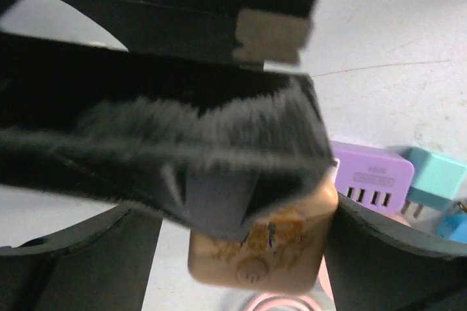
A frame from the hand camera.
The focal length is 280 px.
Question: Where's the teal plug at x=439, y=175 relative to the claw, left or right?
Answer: Right.

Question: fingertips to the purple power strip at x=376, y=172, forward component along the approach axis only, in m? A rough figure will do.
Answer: Approximately 0.05 metres.

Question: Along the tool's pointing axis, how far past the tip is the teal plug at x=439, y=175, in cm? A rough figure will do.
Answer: Approximately 5 centimetres.

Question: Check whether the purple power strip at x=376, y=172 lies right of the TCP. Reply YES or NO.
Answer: YES.

